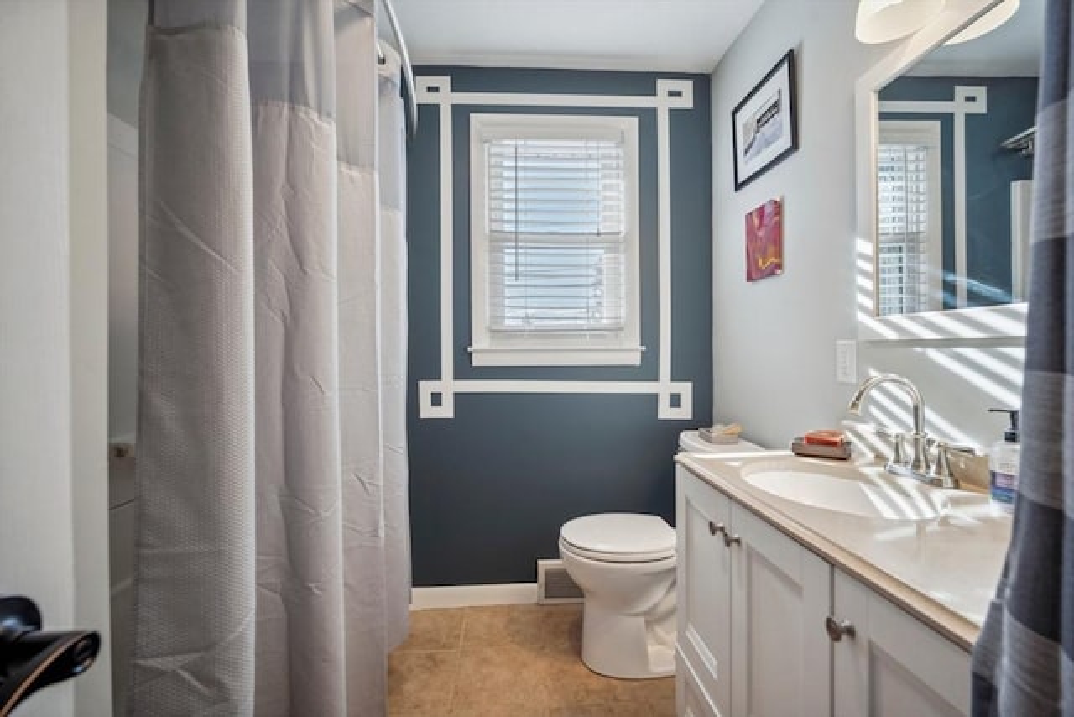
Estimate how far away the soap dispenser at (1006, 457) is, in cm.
82.6
